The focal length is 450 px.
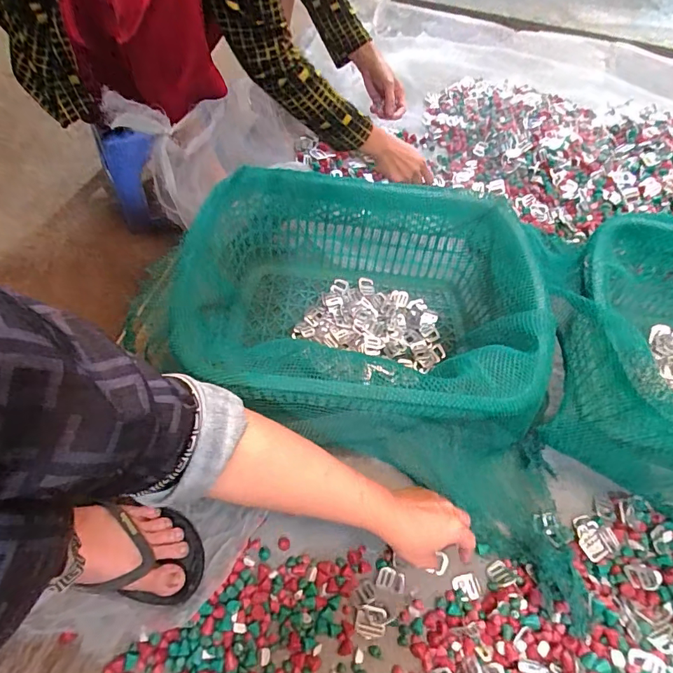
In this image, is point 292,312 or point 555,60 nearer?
point 292,312

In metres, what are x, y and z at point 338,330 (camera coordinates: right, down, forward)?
(0.004, -0.010, 0.709)

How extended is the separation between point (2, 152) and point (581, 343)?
1.310 metres

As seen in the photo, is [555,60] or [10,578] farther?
[555,60]

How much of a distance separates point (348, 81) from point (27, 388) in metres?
1.110

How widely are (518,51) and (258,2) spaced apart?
1.004 m

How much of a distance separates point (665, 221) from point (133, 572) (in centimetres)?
84.5

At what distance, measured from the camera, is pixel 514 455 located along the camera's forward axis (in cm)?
61.7

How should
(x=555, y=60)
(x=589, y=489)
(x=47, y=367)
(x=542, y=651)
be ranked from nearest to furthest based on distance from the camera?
(x=47, y=367)
(x=542, y=651)
(x=589, y=489)
(x=555, y=60)

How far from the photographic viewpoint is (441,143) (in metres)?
1.024

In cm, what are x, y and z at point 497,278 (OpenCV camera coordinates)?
(23.6, -8.5, 65.8)

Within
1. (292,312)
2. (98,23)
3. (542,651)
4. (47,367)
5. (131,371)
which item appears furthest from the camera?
(292,312)

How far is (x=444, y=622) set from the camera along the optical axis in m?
0.516

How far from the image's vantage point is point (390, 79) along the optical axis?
892 millimetres

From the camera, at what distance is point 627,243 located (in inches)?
26.98

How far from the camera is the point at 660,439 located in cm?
53.8

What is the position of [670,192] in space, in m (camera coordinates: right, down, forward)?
(0.648, -0.280, 0.871)

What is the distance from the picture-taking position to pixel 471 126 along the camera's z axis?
1.040 metres

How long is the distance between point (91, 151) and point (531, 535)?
1252 millimetres

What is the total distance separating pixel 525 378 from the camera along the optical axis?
506mm

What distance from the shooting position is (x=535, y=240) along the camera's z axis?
83.8 cm

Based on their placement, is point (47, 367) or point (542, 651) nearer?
point (47, 367)

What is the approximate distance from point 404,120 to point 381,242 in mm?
500
